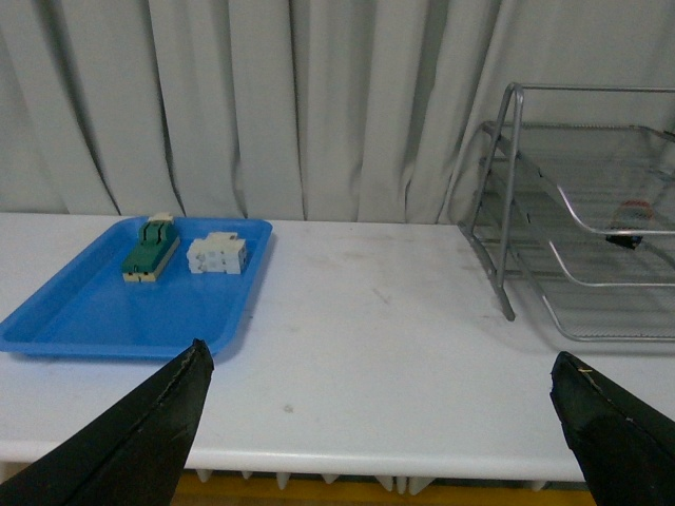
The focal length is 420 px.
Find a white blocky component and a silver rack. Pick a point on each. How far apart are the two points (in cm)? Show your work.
White blocky component: at (222, 252), depth ≈ 59.7 cm
Silver rack: at (605, 181), depth ≈ 69.5 cm
Gap across the image ≈ 62.2 cm
Depth gap = 69.5 - 59.7 = 9.8 cm
Total distance = √(gap across the image² + depth gap²) = √(62.2² + 9.8²) = 63.0 cm
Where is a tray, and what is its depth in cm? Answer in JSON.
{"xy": [85, 313], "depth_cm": 53.2}
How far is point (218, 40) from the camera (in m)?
0.589
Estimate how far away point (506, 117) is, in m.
0.638
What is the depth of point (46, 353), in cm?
43.6
